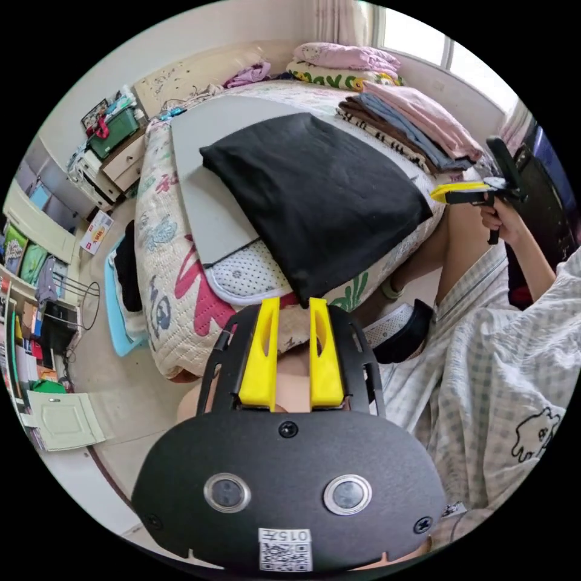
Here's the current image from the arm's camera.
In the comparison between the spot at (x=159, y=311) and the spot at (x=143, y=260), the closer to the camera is the spot at (x=159, y=311).
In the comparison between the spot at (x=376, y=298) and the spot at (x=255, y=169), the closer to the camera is the spot at (x=255, y=169).
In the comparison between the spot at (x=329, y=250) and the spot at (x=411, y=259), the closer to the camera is the spot at (x=329, y=250).
